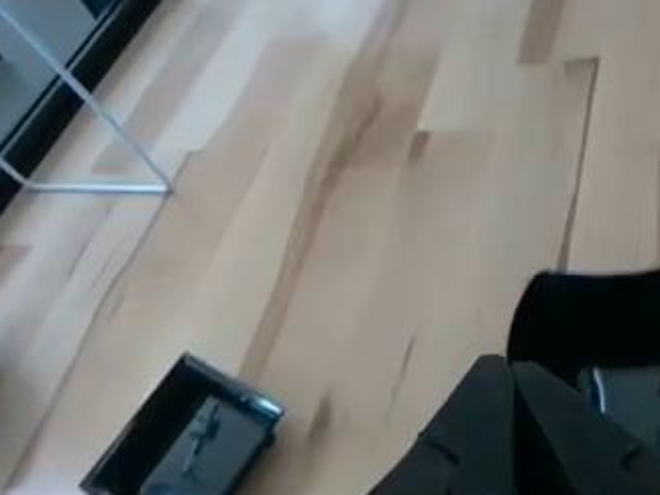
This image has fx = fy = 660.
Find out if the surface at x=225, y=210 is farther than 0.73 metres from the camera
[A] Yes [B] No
B
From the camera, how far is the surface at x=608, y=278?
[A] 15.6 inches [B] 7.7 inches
B
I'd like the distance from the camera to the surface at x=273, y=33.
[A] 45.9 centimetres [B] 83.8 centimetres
A
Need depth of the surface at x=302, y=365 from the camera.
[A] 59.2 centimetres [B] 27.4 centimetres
B
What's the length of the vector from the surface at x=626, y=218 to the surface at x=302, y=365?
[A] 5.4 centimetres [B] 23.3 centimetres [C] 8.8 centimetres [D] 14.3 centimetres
D
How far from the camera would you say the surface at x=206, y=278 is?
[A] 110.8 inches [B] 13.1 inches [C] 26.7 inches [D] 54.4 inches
B
